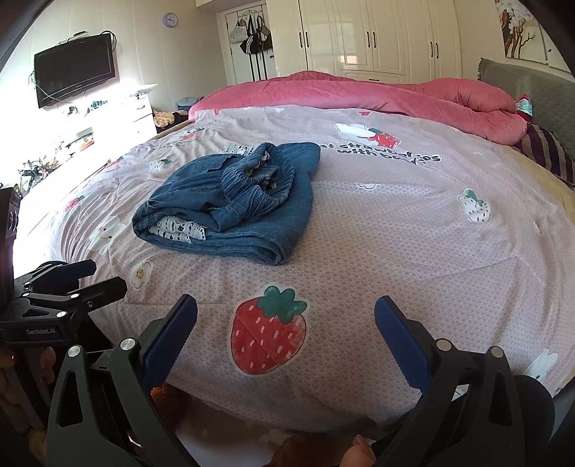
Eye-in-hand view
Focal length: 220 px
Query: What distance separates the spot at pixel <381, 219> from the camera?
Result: approximately 20.8 cm
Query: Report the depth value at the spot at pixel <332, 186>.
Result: approximately 26.9 cm
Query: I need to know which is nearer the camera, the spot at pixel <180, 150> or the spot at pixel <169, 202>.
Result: the spot at pixel <169, 202>
